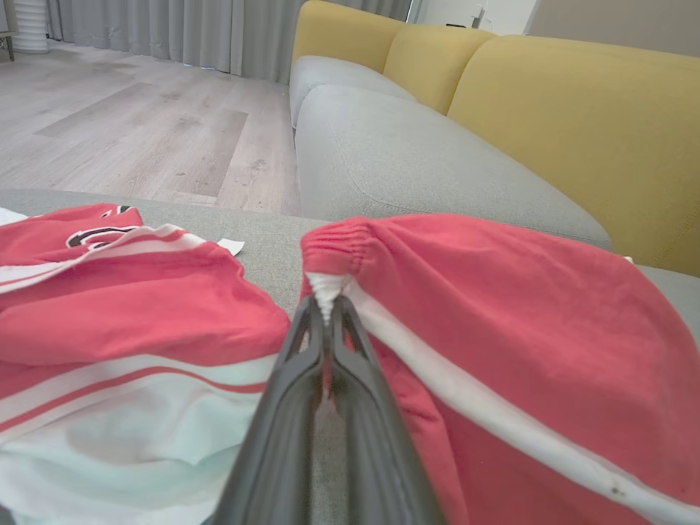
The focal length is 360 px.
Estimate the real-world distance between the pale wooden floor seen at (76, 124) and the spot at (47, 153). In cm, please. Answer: They're about 33.7 centimetres apart.
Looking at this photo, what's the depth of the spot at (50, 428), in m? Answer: It's about 0.110 metres away.
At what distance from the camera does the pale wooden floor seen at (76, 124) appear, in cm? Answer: Depth: 138.5 centimetres.
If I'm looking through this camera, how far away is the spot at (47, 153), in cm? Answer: 113.0 centimetres, roughly.
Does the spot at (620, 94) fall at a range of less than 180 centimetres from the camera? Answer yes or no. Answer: yes
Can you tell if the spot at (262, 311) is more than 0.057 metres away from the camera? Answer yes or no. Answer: yes
